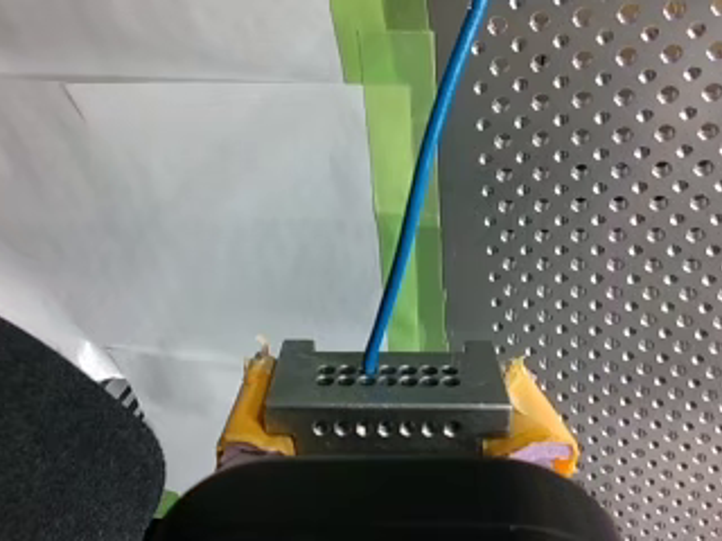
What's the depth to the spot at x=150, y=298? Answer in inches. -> 21.5
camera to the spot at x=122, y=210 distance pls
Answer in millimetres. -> 489
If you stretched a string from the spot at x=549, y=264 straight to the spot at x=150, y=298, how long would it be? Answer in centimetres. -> 31.6
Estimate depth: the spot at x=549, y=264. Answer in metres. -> 0.405
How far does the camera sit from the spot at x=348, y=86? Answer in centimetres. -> 37.5
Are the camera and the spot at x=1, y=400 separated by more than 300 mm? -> yes
